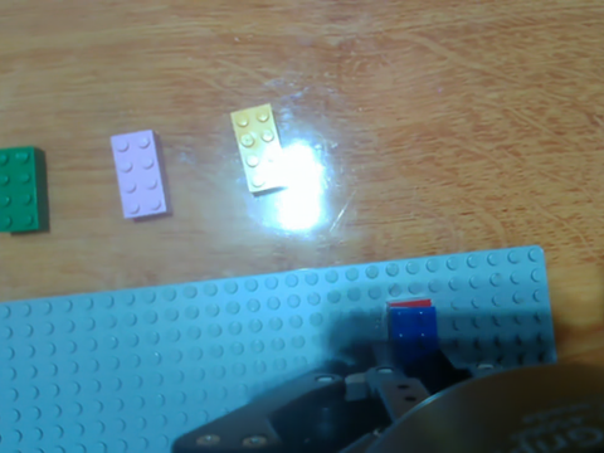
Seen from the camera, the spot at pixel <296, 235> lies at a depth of 22.7 centimeters.
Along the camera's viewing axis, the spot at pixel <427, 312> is 20.7 centimeters out.
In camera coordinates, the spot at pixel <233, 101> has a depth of 23.0 centimeters.
